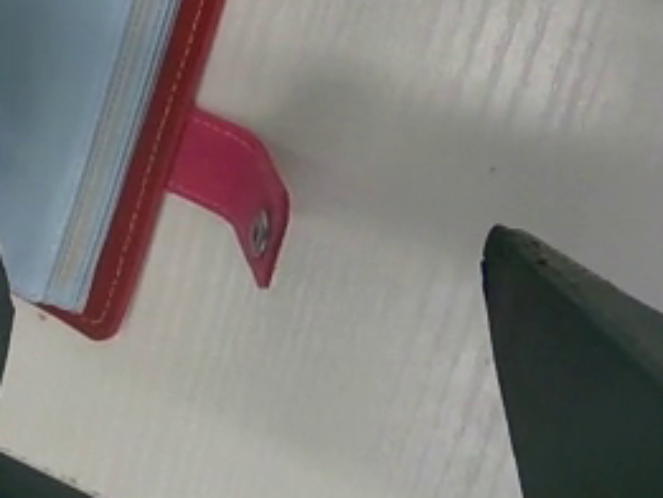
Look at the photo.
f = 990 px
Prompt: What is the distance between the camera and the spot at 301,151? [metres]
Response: 0.224 metres

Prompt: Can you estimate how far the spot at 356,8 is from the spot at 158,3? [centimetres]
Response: 4.6 centimetres

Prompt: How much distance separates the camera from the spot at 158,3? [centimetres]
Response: 22.0 centimetres

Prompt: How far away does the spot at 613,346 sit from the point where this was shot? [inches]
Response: 4.0 inches

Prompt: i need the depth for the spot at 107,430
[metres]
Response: 0.254 metres

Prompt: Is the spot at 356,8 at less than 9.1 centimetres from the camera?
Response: No

